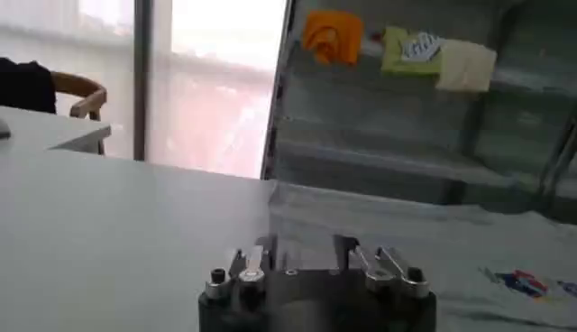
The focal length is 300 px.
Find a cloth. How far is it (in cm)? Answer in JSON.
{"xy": [334, 29], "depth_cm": 90.8}
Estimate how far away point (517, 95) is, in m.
1.20
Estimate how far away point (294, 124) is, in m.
1.29
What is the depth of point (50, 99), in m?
1.33
